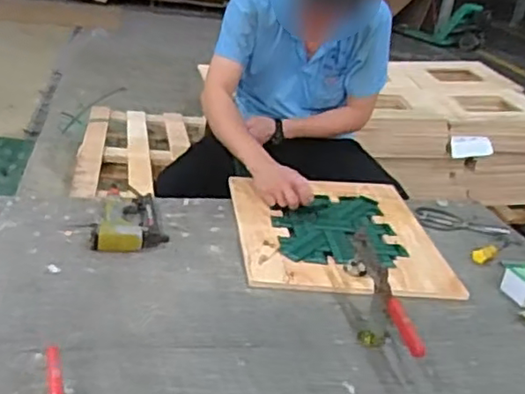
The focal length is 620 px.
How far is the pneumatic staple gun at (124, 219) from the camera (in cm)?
122.9
